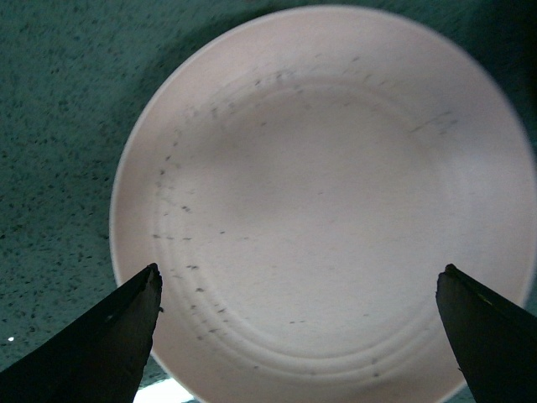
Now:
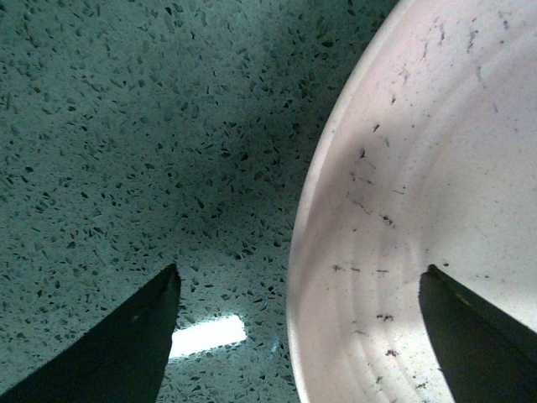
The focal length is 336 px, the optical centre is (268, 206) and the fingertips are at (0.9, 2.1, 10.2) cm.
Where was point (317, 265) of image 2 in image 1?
[140, 233]
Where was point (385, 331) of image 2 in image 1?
[193, 276]
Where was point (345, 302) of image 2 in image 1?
[164, 258]
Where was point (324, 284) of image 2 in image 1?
[147, 244]
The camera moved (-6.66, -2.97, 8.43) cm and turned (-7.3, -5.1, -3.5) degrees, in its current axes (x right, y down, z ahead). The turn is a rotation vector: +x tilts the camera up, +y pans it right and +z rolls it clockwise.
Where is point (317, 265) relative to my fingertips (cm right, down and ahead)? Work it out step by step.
Same point in image 1: (140, 233)
Lens distortion: small
Corrected for the turn = (140, 233) rotated by (7.3, 5.1, 3.5) degrees = (173, 183)
Disparity in x = 173 − 317 = -144 px
Pixels from centre = 173 − 268 = -95 px
Depth = (focal length × move right − pixels from centre × move ahead) ÷ disparity = (336 × (-6.66) − (-95) × 8.43) ÷ (-144) = (-2237.76 − (-800.85)) ÷ (-144) = -1436.91 ÷ (-144) = 10.0 cm
Right of the camera = (x − centre x) × depth ÷ focal length = (317 − 268) × 10.0 ÷ 336 = 1.5 cm
Down from the camera = (y − centre y) × depth ÷ focal length = (265 − 206) × 10.0 ÷ 336 = 1.8 cm
From the fingertips = (right, down, depth) − fingertips = (1.5, 1.8, 10.0) − (0.9, 2.1, 10.2) = (0.6, -0.3, -0.2) cm
If I closed now, would that point be between the fingertips? yes
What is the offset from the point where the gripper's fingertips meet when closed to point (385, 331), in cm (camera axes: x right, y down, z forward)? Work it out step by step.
Same point in image 1: (193, 276)
Lens distortion: small
Corrected for the turn = (193, 276) rotated by (7.3, 5.1, 3.5) degrees = (222, 228)
Disparity in x = 222 − 385 = -163 px
Pixels from centre = 222 − 268 = -46 px
Depth = (focal length × move right − pixels from centre × move ahead) ÷ disparity = (336 × (-6.66) − (-46) × 8.43) ÷ (-163) = (-2237.76 − (-387.78)) ÷ (-163) = -1849.98 ÷ (-163) = 11.3 cm
Right of the camera = (x − centre x) × depth ÷ focal length = (385 − 268) × 11.3 ÷ 336 = 3.9 cm
Down from the camera = (y − centre y) × depth ÷ focal length = (331 − 206) × 11.3 ÷ 336 = 4.2 cm
From the fingertips = (right, down, depth) − fingertips = (3.9, 4.2, 11.3) − (0.9, 2.1, 10.2) = (3.0, 2.1, 1.1) cm
If I closed now, would that point be between the fingertips? no
